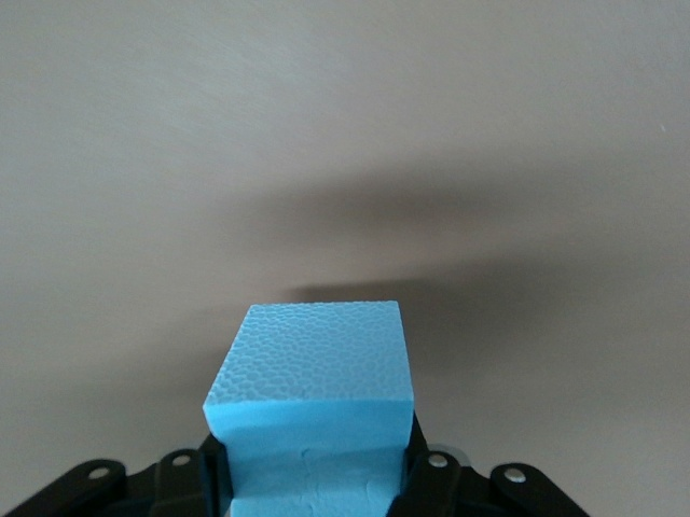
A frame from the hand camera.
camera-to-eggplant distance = not visible
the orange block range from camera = not visible
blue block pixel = 315,405
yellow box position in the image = no yellow box visible
